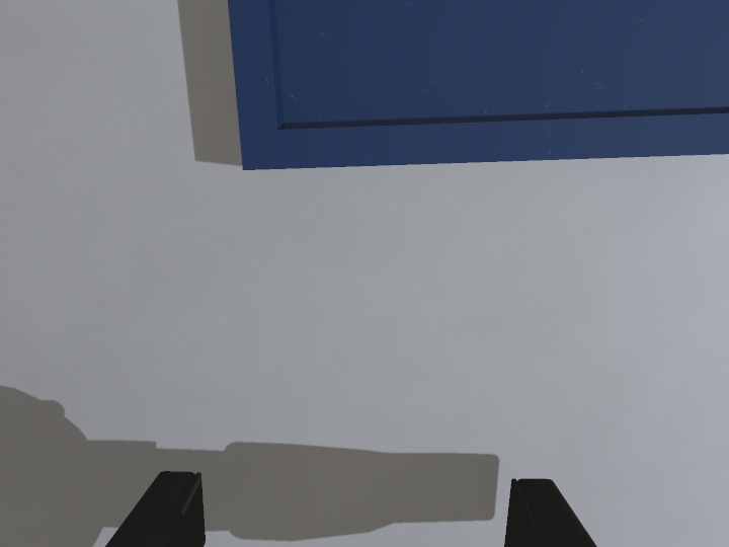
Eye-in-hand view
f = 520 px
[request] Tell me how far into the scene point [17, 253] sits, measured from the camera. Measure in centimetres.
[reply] 11.8 centimetres.
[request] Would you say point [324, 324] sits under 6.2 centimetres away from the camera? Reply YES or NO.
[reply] NO.
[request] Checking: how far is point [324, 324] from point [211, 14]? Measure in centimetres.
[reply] 6.9 centimetres.
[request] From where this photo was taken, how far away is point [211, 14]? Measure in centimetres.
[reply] 10.5 centimetres.
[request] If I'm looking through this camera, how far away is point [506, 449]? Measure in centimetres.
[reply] 12.7 centimetres.
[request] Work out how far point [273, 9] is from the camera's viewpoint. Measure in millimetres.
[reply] 99 millimetres.
